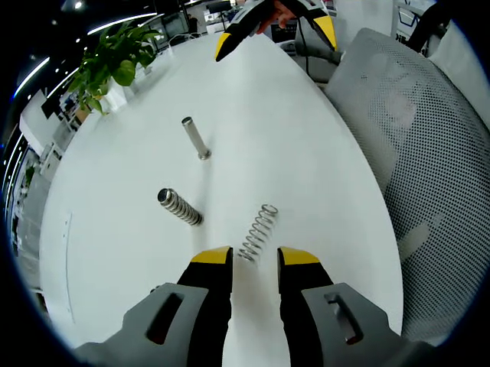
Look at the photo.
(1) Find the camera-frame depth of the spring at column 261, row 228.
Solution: roughly 14.1 cm
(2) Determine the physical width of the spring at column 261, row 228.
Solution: roughly 1.7 cm
